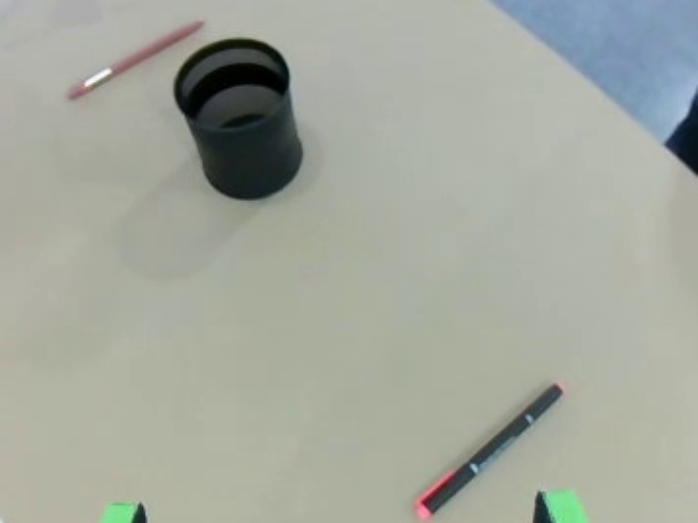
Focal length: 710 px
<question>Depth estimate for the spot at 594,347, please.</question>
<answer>~50.3 cm</answer>
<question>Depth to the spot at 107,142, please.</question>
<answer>~58.8 cm</answer>
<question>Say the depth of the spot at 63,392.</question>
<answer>~50.0 cm</answer>
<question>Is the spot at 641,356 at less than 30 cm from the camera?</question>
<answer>No</answer>
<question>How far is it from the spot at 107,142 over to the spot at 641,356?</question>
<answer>~46.8 cm</answer>
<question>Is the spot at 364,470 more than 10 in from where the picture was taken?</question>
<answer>Yes</answer>
